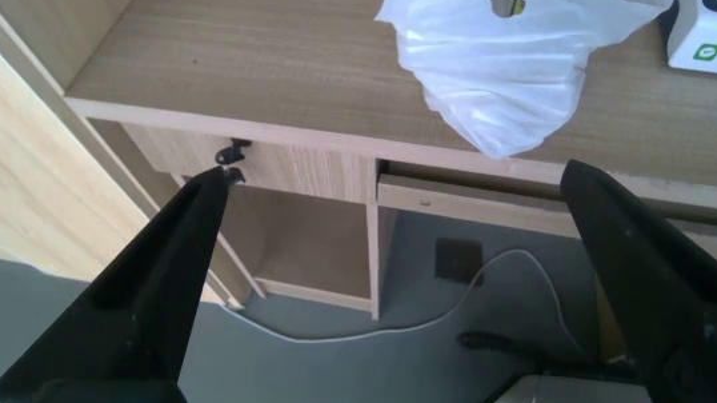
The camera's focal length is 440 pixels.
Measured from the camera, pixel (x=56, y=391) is 6.3 cm away.
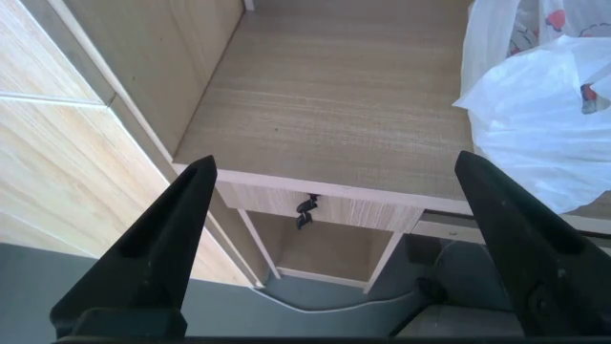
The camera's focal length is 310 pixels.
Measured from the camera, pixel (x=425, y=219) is 42.7 cm away.
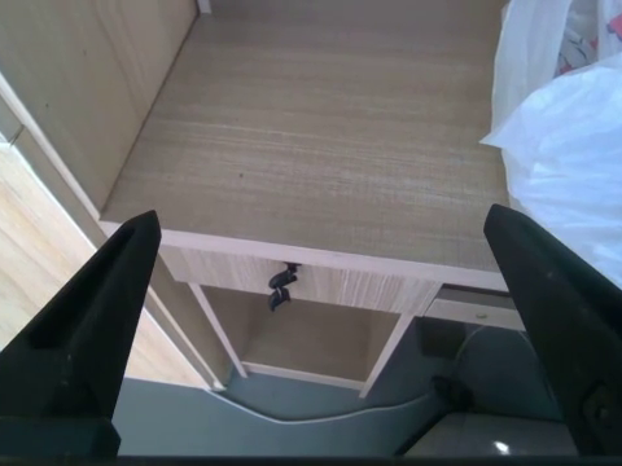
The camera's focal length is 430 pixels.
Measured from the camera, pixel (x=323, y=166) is 40.0 cm away.
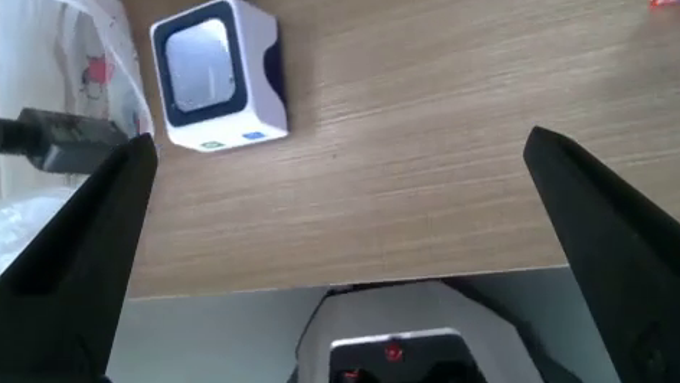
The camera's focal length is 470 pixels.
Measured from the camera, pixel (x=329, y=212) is 39.7 cm away.
